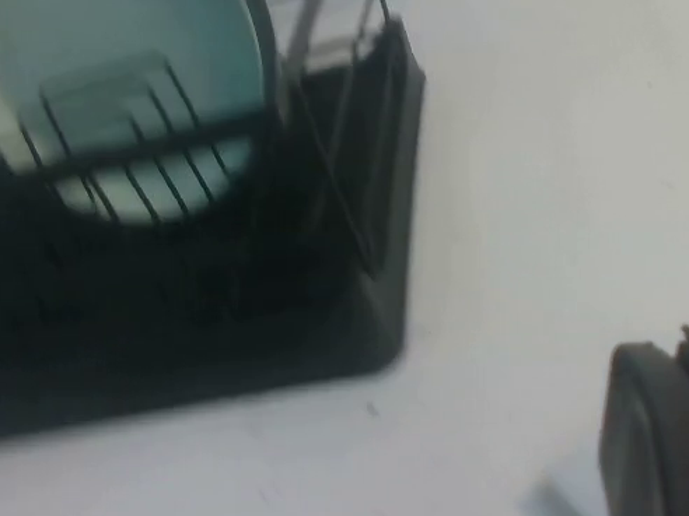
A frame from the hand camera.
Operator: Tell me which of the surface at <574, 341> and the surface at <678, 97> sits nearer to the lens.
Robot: surface at <574, 341>
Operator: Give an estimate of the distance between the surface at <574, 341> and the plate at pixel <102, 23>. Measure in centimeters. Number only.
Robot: 30.7
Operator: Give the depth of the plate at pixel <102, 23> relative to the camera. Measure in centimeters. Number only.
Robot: 47.1
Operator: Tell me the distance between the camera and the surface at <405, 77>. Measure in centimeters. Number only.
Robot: 55.8
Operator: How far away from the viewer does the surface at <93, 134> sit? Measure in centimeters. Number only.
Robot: 50.0
